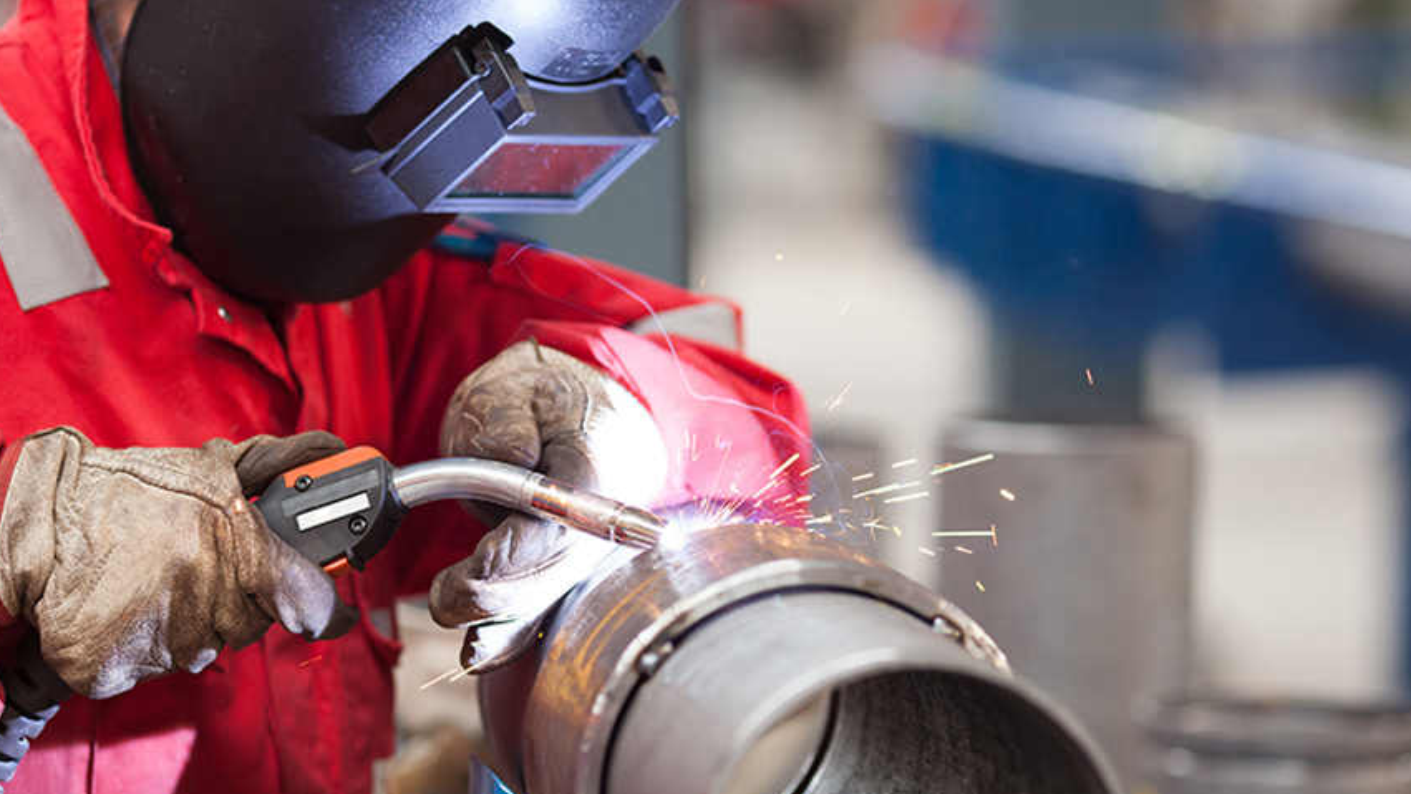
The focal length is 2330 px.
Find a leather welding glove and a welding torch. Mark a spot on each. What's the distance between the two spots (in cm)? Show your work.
Leather welding glove: at (150, 557), depth ≈ 121.6 cm
Welding torch: at (385, 494), depth ≈ 124.5 cm
Difference across the image ≈ 12.4 cm
Depth difference = 124.5 - 121.6 = 2.9 cm
Total distance = √(difference across the image² + depth difference²) = √(12.4² + 2.9²) = 12.7 cm
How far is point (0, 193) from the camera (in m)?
1.358
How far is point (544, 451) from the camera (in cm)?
136.4
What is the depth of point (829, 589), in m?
1.155
